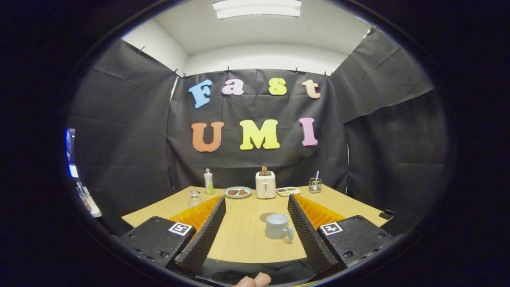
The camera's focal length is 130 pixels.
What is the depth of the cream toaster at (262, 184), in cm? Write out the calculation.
Real size ≈ 12.0 cm
Edges: (255, 185), (275, 184)
Size in pixels = sqrt((275 - 255)^2 + (185 - 184)^2) = 20 px
Depth = focal length * real size / size in pixels = 130 * 12.0 / 20 = 78.0 cm
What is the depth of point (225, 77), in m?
1.16
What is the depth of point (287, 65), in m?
1.21
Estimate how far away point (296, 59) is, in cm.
122.3
